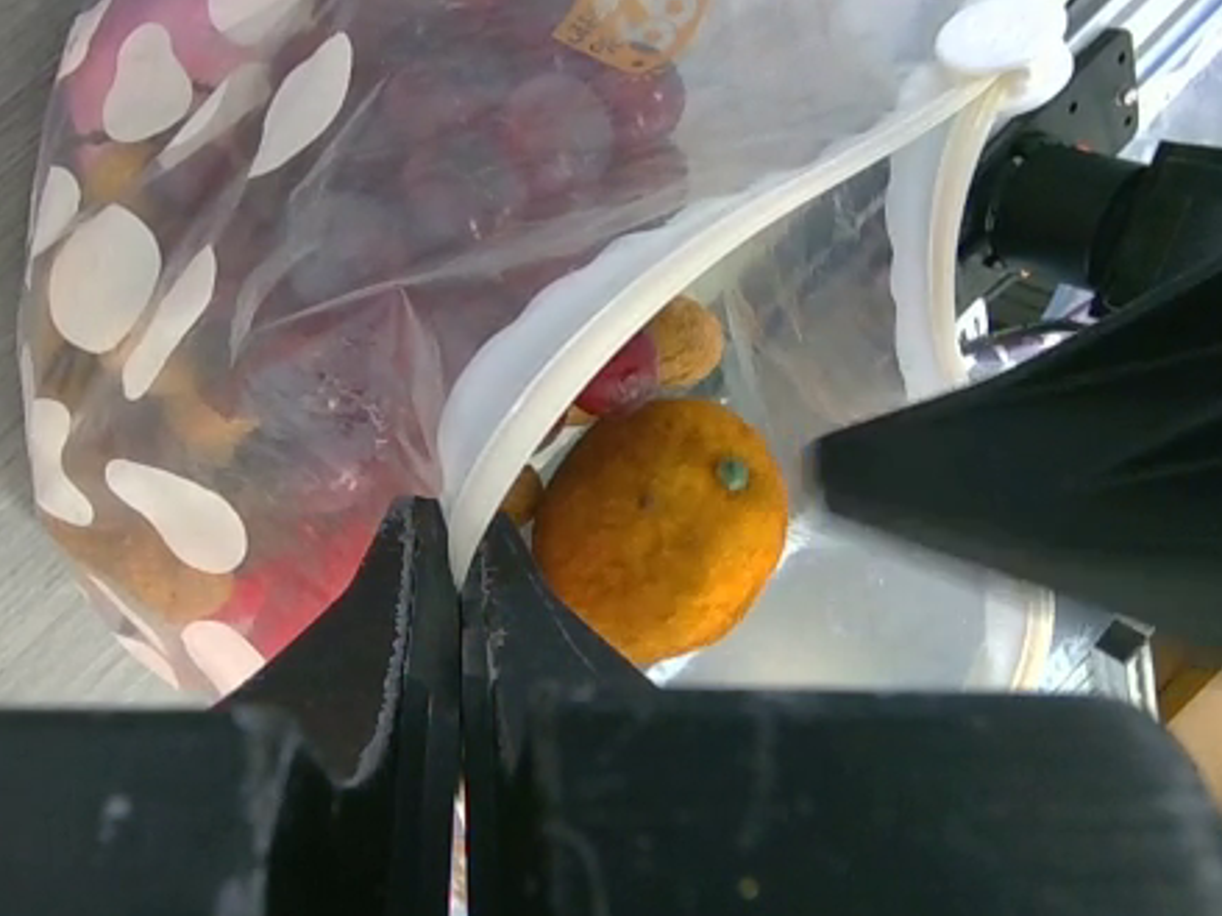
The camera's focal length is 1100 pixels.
Estimate the red fruit near (647, 101)'s real width, not how big it looks in the image. 1.1 cm
Find the depth of the red fruit near (647, 101). 16.2 cm
